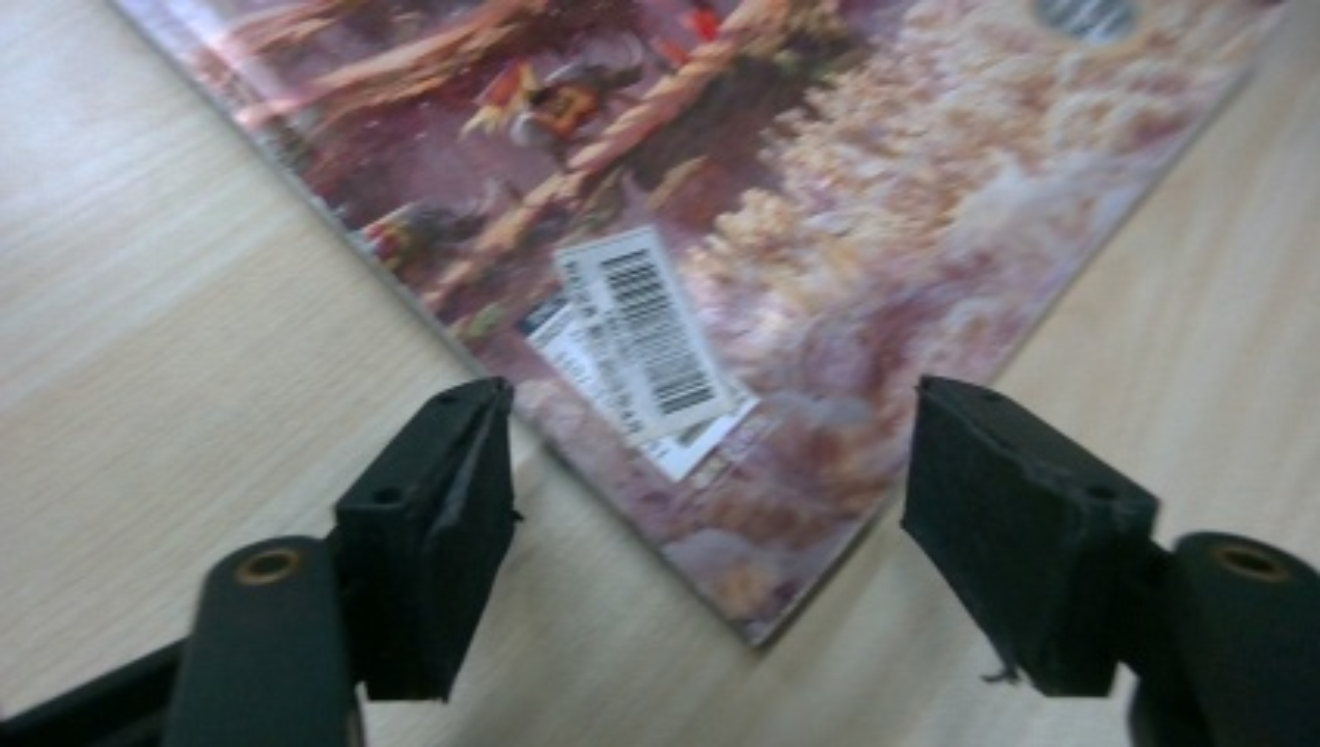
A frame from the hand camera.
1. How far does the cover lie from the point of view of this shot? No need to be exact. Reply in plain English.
The depth of the cover is 129 millimeters.
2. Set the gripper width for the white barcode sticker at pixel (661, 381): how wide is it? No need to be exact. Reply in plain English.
In reality, the white barcode sticker at pixel (661, 381) is 18 millimeters wide.
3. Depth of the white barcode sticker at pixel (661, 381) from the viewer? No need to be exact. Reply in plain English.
The white barcode sticker at pixel (661, 381) sits 113 millimeters from the camera.
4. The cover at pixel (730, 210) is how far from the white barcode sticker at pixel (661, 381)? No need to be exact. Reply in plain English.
Measured point to point, the white barcode sticker at pixel (661, 381) and the cover at pixel (730, 210) are 39 millimeters apart.
